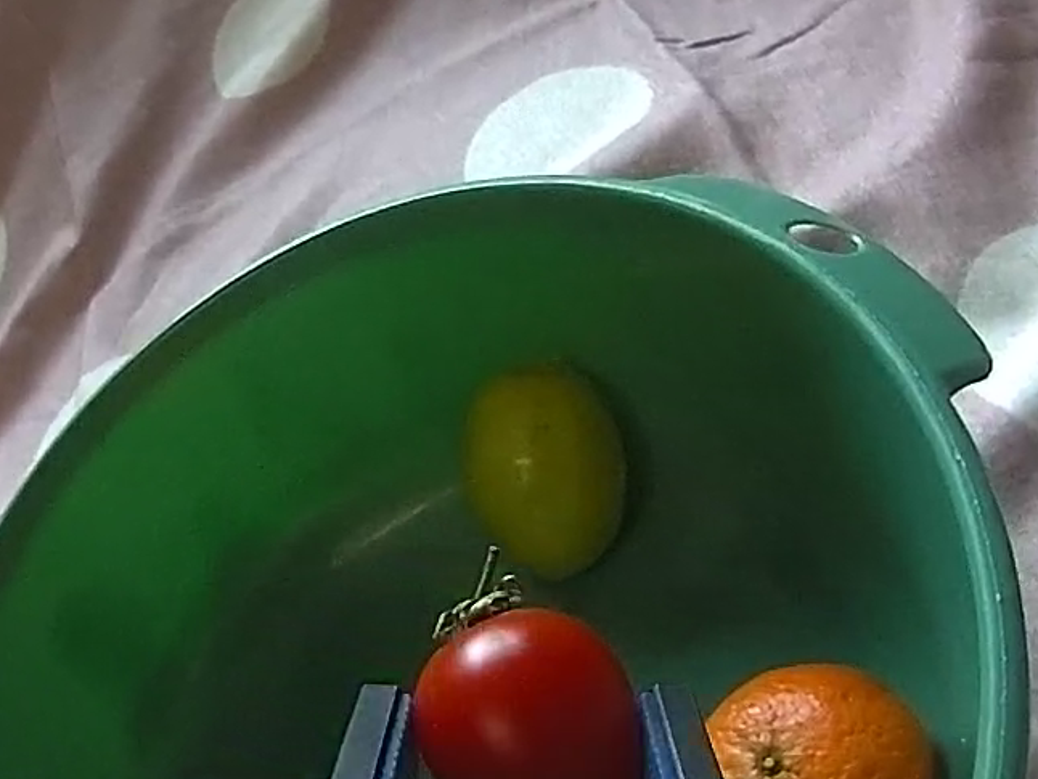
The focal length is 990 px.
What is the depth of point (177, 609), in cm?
23.3
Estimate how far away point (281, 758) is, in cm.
22.8
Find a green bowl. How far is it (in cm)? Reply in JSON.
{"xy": [243, 535], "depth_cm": 23.7}
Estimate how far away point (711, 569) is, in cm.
20.4
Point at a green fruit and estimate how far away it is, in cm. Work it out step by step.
Pixel: (537, 440)
Edges: (543, 367), (543, 577)
Size in pixels = 577 − 367 = 210 px
Real size ≈ 4.5 cm
Depth = focal length × real size ÷ size in pixels = 990 × 4.5 ÷ 210 = 21.2 cm
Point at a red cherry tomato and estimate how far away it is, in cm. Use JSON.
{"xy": [529, 723], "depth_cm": 10.7}
